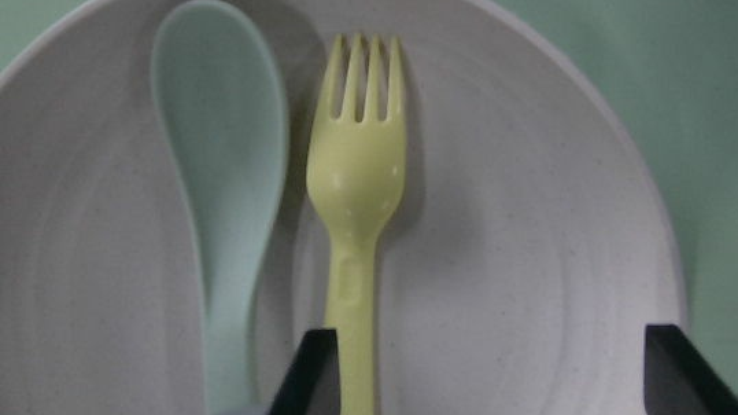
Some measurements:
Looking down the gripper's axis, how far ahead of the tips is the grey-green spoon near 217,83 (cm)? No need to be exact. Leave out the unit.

2

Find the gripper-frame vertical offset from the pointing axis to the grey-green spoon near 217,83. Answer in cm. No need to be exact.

up by 7

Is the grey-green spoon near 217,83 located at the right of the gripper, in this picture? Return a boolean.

false

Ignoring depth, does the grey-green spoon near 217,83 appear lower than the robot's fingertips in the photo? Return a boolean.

false

